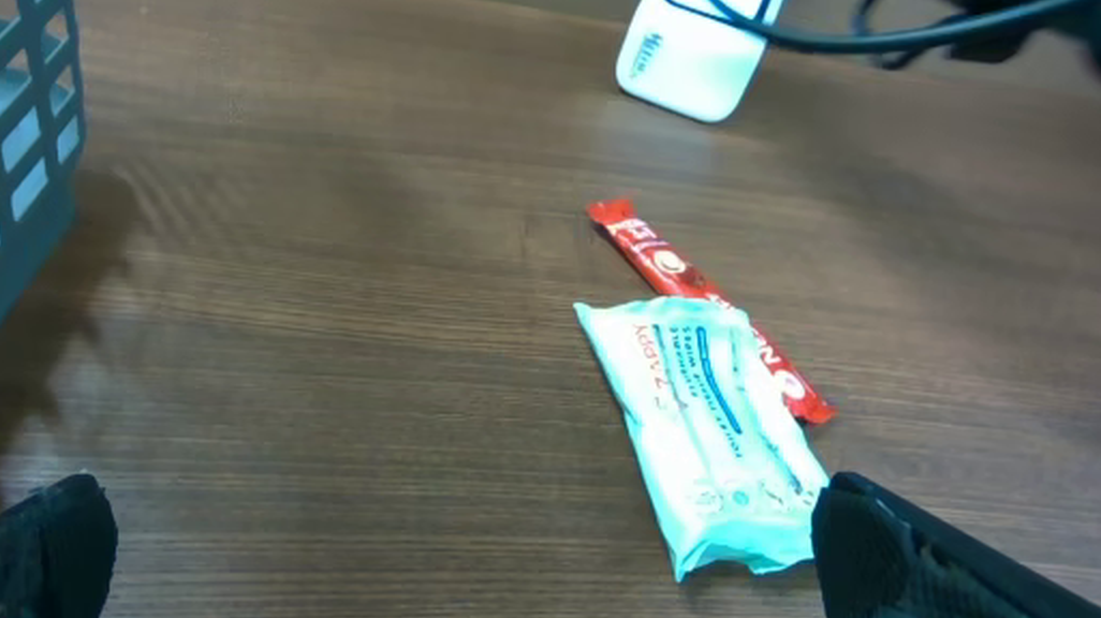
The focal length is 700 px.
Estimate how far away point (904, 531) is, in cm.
7.7
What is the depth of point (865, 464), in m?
0.299
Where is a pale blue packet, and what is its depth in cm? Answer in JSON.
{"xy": [735, 477], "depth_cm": 25.3}
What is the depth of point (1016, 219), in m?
0.475
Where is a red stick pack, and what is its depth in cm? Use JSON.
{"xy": [672, 275], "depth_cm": 35.0}
